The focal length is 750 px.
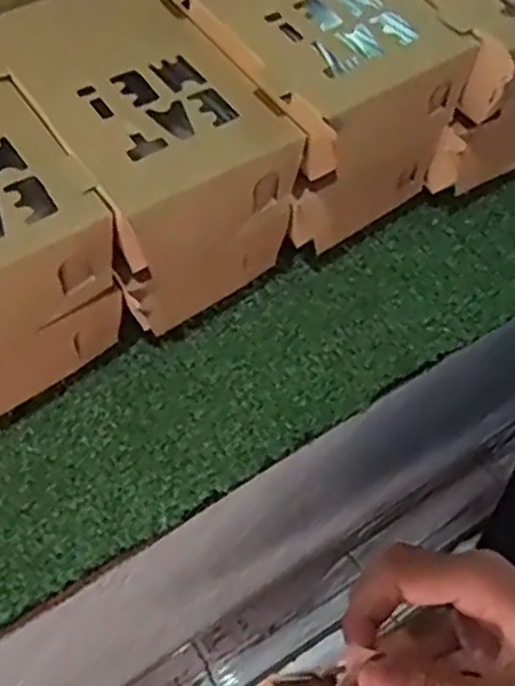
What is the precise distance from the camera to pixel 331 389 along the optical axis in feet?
1.214

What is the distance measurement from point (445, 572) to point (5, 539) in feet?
0.633

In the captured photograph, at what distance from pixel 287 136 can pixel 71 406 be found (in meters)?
0.167

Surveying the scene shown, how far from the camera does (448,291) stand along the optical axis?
0.398 metres

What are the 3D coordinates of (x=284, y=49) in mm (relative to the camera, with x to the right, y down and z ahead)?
(12, -131, 331)

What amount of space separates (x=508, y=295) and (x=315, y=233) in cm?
11.1

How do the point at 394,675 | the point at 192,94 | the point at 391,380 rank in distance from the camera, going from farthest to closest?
the point at 391,380, the point at 192,94, the point at 394,675

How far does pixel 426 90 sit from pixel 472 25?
0.039 m

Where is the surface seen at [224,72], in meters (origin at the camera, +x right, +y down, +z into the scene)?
(-0.015, -0.124, 0.339)

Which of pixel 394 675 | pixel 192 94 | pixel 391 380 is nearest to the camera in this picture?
pixel 394 675

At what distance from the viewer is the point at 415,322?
0.389m

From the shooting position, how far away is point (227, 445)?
1.165 ft

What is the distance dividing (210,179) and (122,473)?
0.142 meters

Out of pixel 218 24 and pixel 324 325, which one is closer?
pixel 218 24

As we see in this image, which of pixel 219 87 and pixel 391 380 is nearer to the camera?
pixel 219 87

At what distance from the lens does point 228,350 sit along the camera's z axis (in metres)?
0.383

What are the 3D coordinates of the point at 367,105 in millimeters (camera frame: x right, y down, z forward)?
(47, -102, 318)

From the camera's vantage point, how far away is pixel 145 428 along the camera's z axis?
0.360 metres

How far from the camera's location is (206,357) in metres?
0.381

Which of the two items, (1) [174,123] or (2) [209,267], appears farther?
(2) [209,267]

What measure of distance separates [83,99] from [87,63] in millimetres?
25

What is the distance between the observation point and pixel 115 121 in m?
0.316

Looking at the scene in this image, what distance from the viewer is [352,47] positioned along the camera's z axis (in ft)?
1.091
